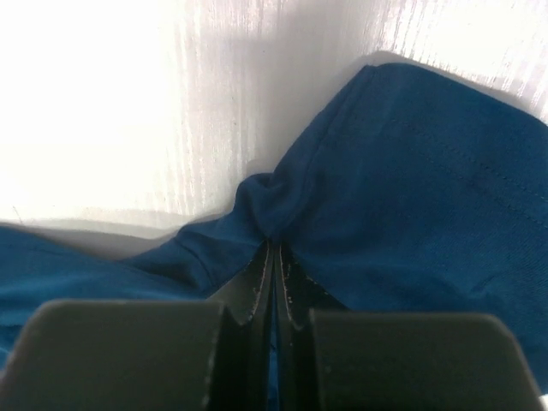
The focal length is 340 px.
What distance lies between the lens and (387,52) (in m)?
0.100

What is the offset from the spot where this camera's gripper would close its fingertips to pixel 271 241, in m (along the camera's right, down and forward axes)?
(0.000, -0.005, -0.014)

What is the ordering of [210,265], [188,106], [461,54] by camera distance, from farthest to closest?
[210,265] → [188,106] → [461,54]

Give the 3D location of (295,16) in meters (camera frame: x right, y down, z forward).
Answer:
(0.006, -0.057, 0.098)

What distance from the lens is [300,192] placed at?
4.94 inches

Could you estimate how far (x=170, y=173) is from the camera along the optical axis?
0.137 meters

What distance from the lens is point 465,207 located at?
0.119 m

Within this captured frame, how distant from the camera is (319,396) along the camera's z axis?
0.095ft

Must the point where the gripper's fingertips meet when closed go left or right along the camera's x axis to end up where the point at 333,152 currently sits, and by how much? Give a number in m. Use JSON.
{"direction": "right", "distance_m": 0.022}

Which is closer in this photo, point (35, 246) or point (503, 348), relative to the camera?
point (503, 348)

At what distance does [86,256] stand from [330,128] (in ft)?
0.453

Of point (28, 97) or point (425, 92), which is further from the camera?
point (28, 97)

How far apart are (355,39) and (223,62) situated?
0.042 m

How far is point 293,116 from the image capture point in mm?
115

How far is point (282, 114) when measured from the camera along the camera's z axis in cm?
11.6

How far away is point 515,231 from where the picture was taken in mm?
119

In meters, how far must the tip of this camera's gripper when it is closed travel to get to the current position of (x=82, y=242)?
0.100

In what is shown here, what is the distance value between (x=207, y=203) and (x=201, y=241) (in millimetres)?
19

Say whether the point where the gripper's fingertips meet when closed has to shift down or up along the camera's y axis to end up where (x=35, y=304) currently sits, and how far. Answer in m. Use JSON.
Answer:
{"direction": "down", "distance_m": 0.033}

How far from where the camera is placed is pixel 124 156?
13.6cm

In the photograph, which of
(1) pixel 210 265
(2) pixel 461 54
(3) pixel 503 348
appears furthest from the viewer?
(1) pixel 210 265

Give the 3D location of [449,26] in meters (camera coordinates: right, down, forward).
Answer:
(0.050, -0.053, 0.095)

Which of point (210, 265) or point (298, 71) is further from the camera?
point (210, 265)

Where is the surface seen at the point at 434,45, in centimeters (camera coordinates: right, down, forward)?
(4.7, -4.9, 9.8)

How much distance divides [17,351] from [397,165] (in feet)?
0.370

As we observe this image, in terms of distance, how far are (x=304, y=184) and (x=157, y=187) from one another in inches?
2.51

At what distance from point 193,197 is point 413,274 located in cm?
9.8
